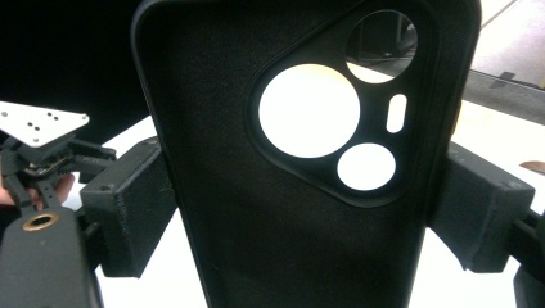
Which one is more distant from the lens: the phone case at pixel 302,212 or the surface at 486,150? Answer in JSON.
Answer: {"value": "surface at 486,150"}
Range to the surface at 287,48? (Unit: millimeters) Answer in JSON.
Answer: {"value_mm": 65}
How far is the surface at 509,158 from me, looking through this camera? (Unit: millimeters) Answer in JSON.
Answer: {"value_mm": 343}
